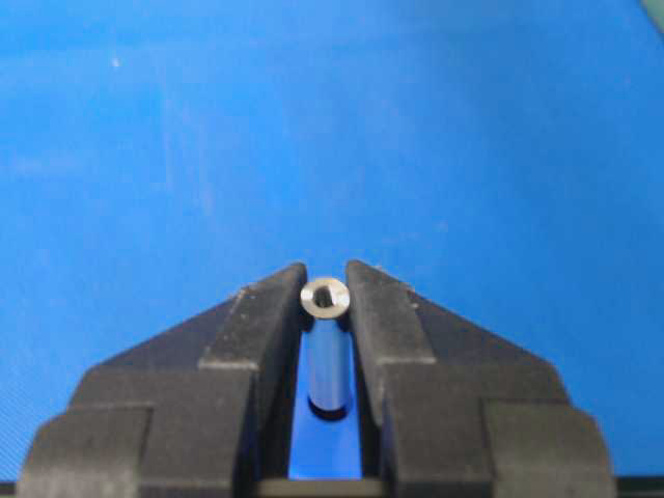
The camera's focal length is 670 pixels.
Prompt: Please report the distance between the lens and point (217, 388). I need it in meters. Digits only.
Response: 0.081

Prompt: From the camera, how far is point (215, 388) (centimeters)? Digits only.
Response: 8.1

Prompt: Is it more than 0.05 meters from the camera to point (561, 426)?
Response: Yes

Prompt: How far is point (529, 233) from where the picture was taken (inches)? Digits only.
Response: 11.2

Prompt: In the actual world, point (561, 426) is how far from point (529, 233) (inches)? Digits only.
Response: 8.7

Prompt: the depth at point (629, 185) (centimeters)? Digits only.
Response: 30.5

